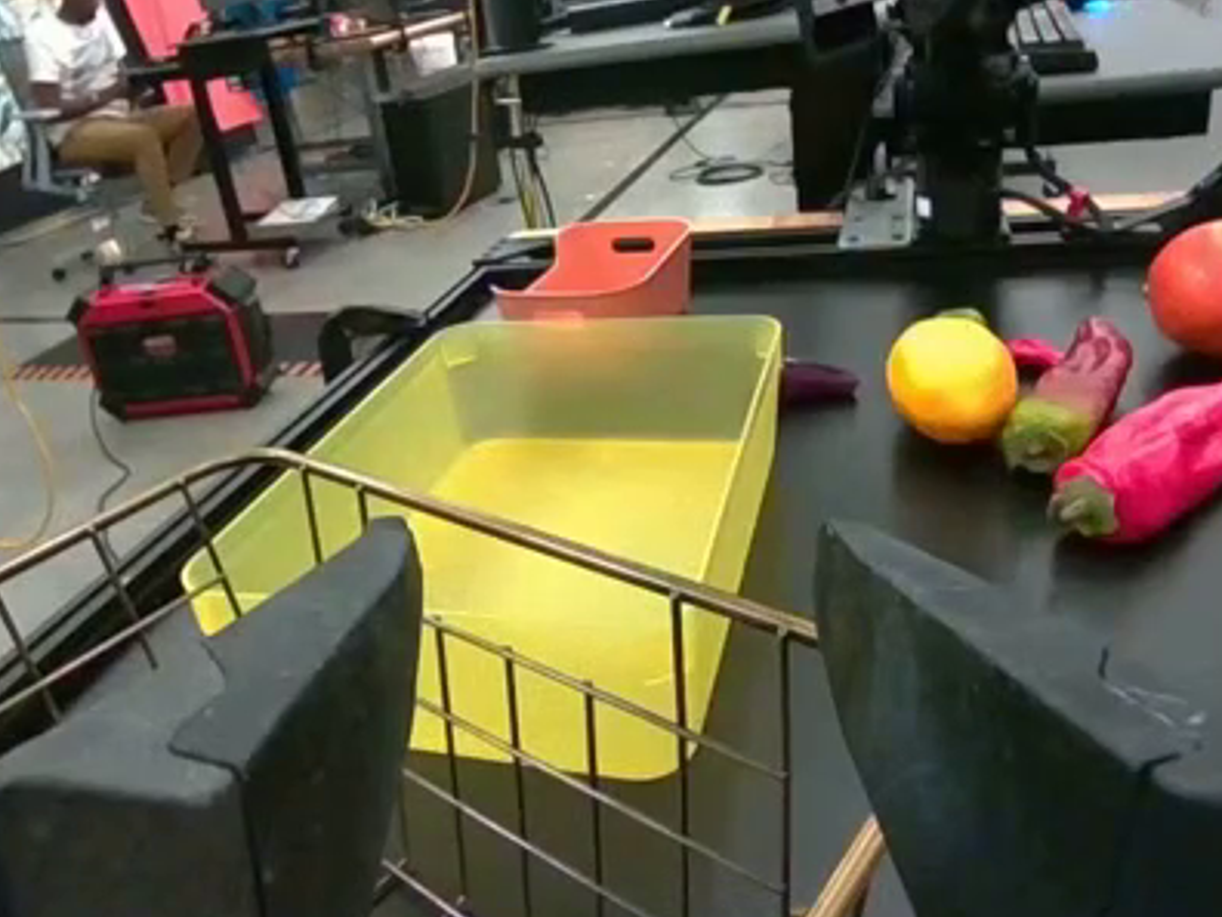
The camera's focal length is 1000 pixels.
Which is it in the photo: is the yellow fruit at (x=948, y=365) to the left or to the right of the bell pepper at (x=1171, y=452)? left
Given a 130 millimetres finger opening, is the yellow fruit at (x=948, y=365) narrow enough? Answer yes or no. Yes
